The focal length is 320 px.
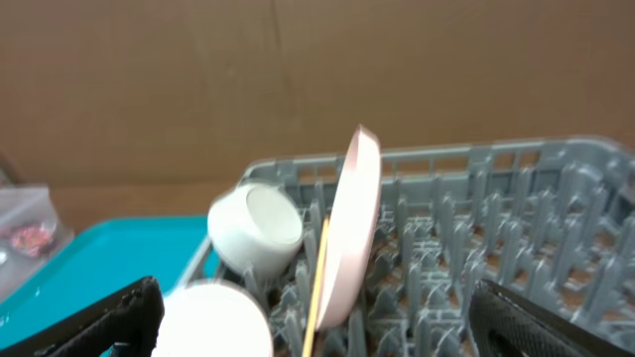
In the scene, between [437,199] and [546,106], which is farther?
[546,106]

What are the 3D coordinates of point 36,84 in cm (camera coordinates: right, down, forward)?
(-59.2, -19.6, 67.8)

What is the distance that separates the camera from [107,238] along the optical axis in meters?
0.562

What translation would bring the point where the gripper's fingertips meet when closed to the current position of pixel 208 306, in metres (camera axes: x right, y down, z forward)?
(-0.081, 0.066, 0.153)

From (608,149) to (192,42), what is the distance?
2.087ft

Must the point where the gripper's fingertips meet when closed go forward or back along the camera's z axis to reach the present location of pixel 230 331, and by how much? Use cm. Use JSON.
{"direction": "forward", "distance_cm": 15.1}

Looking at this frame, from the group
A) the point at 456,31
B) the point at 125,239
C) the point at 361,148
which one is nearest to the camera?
the point at 361,148

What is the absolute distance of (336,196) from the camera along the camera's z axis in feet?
1.290

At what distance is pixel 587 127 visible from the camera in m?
0.523

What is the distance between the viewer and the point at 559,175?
44.0 cm

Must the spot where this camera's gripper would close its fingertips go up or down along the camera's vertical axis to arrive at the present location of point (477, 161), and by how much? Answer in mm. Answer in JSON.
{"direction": "up", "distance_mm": 57}

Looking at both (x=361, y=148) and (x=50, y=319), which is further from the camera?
(x=50, y=319)

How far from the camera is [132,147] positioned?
0.710 meters

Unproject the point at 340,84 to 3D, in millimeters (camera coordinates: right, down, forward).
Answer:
(45, -159, 556)

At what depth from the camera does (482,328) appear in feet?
0.289

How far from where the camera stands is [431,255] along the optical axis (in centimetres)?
38.7

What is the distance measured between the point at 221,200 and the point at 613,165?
18.64 inches

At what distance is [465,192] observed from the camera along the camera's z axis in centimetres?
46.8

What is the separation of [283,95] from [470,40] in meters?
0.317

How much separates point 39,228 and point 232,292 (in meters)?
0.446

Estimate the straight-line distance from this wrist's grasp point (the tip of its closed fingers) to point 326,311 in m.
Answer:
0.153

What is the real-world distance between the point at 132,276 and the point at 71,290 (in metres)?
0.084

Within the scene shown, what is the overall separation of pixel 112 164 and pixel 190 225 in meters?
0.346

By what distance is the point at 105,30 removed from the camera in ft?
1.917

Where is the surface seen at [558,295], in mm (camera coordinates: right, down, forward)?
(247, 120, 323)

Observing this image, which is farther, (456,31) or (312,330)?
(456,31)

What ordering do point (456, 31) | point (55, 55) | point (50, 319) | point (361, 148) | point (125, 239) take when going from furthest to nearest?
point (55, 55) → point (125, 239) → point (456, 31) → point (50, 319) → point (361, 148)
